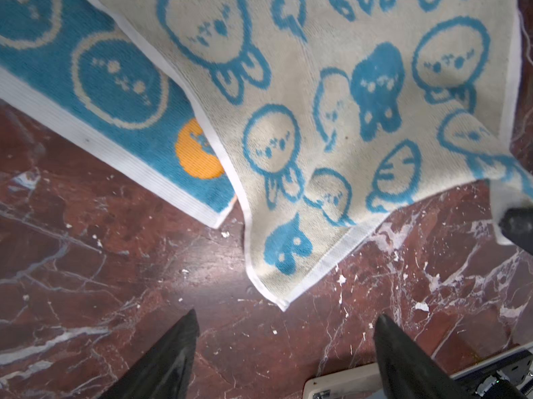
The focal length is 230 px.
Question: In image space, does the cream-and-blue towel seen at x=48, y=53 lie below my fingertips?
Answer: no

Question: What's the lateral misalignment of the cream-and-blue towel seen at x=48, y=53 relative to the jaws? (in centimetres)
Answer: 12.8 centimetres left

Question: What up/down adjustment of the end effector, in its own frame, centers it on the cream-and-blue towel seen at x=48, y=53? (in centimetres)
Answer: 9.8 centimetres up

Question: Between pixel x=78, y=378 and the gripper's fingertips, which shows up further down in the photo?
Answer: pixel x=78, y=378

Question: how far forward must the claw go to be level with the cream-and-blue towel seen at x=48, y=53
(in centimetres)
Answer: 8.4 centimetres

